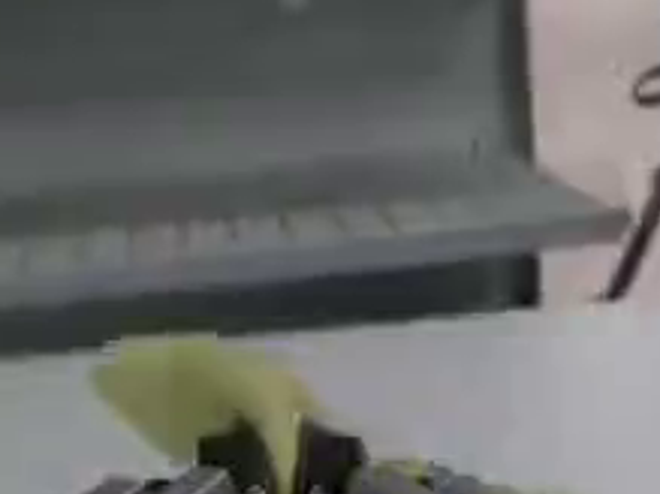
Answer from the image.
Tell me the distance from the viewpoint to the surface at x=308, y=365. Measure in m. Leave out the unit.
0.574
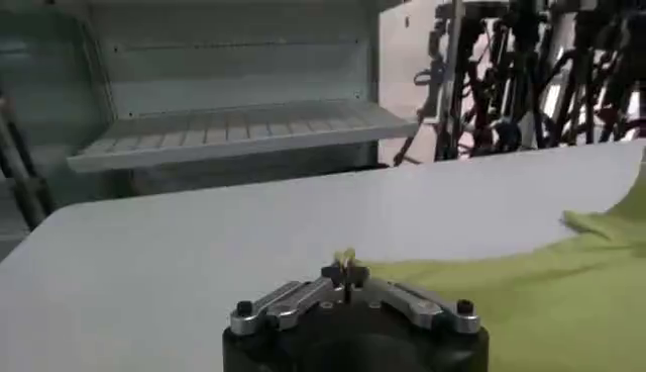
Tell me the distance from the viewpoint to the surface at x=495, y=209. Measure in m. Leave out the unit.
0.388
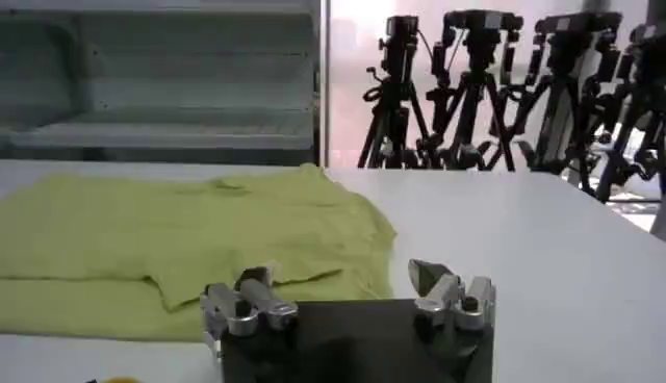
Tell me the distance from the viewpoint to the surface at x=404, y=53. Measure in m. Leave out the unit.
0.892
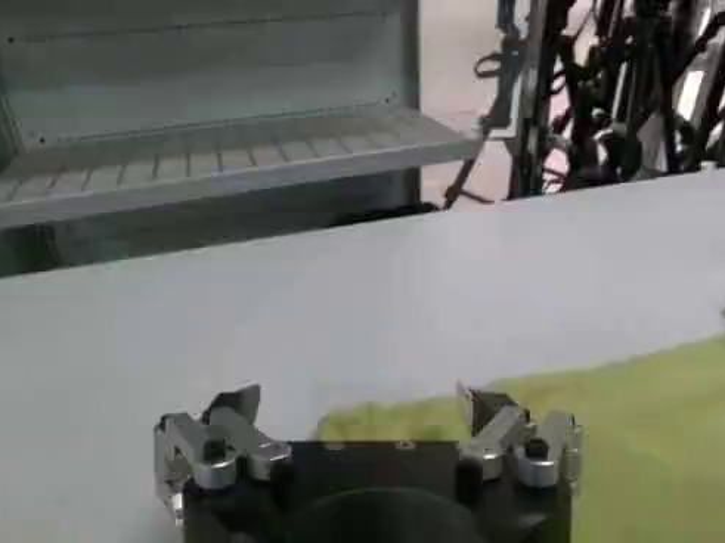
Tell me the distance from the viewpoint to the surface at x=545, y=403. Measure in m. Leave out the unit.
0.252
